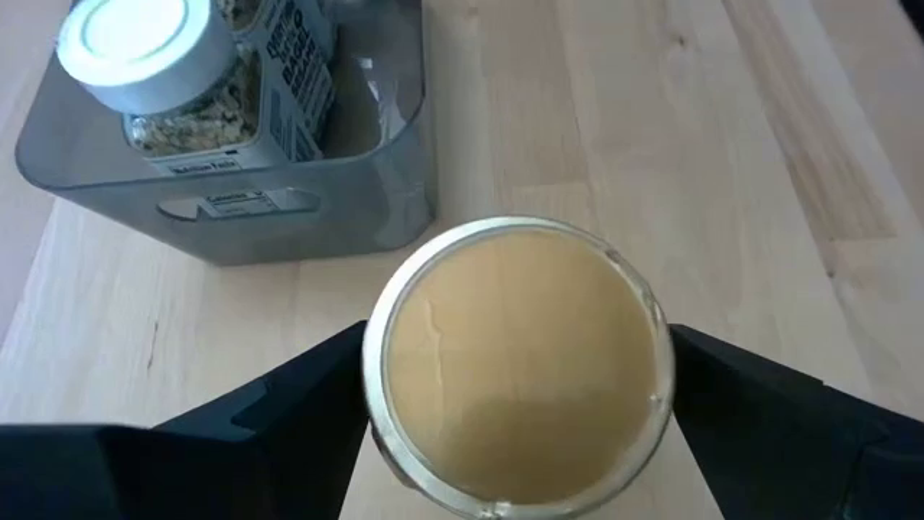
Suppose a person claims the lid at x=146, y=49 is closer to the lens than the tan-lidded jar. Is that person right or wrong? -> Wrong.
From the camera's view, can you rule out the lid being to the left of the tan-lidded jar? -> No.
Which vertical line of a 3x3 composition grid lies closer to the lid: left or right? -> Left.
